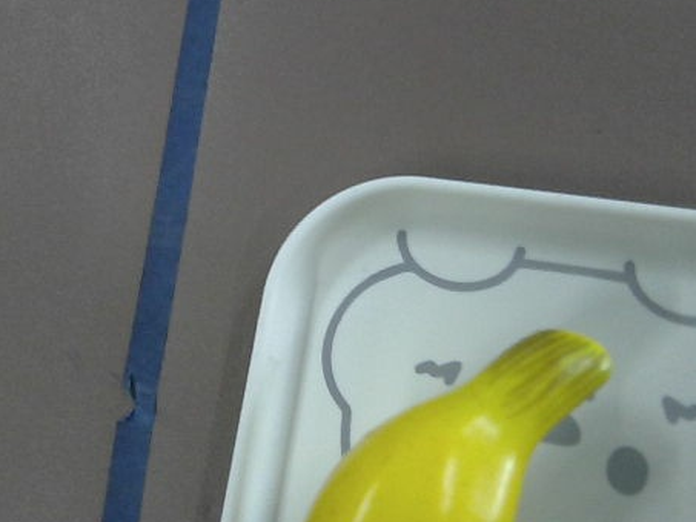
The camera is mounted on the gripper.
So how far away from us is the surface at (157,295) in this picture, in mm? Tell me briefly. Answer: The z-distance from the camera to the surface at (157,295) is 191 millimetres.
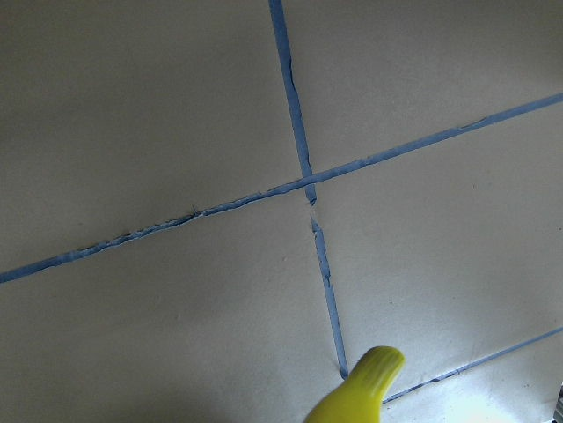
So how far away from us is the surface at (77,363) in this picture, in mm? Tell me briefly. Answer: The z-distance from the camera to the surface at (77,363) is 414 millimetres.
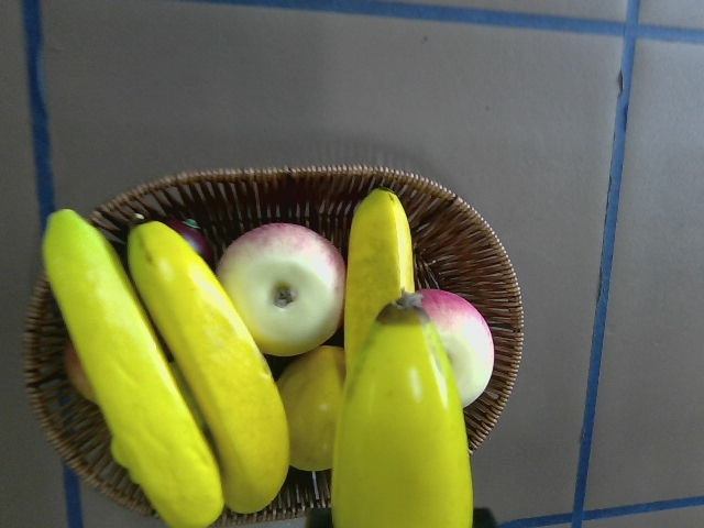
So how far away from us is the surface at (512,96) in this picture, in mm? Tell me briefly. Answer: The z-distance from the camera to the surface at (512,96) is 365 millimetres.
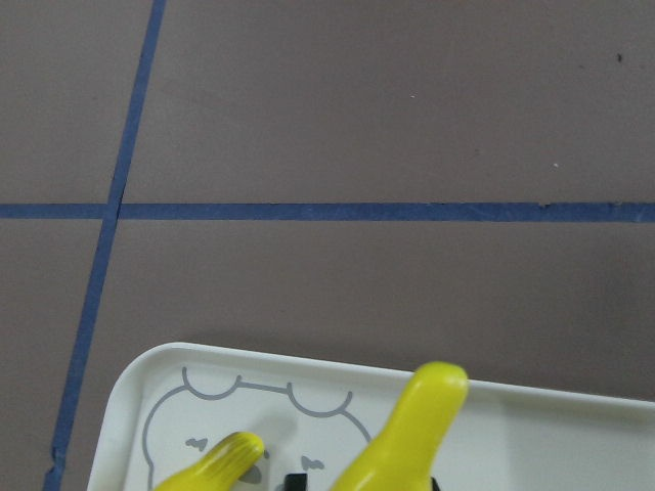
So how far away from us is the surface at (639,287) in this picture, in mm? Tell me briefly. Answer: The z-distance from the camera to the surface at (639,287) is 209 millimetres.
